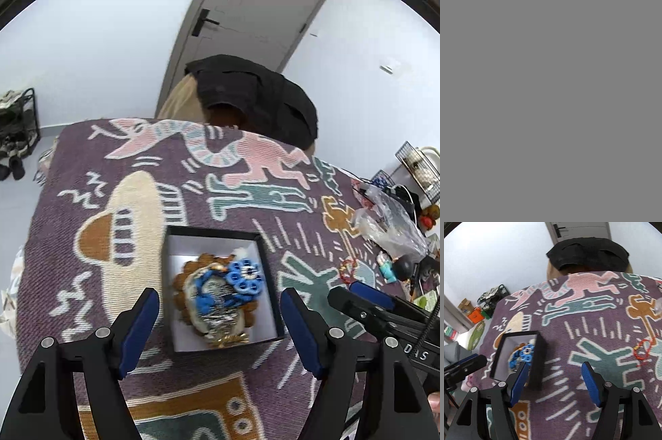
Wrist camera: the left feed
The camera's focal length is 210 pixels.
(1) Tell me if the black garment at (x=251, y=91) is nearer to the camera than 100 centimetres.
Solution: Yes
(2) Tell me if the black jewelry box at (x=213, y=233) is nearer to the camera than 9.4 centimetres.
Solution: No
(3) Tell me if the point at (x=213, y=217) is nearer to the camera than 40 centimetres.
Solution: Yes
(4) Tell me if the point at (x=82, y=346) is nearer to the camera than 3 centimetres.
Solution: No
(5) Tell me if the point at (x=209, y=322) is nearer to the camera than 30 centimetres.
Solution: Yes
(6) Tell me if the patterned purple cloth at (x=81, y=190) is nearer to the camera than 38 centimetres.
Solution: Yes
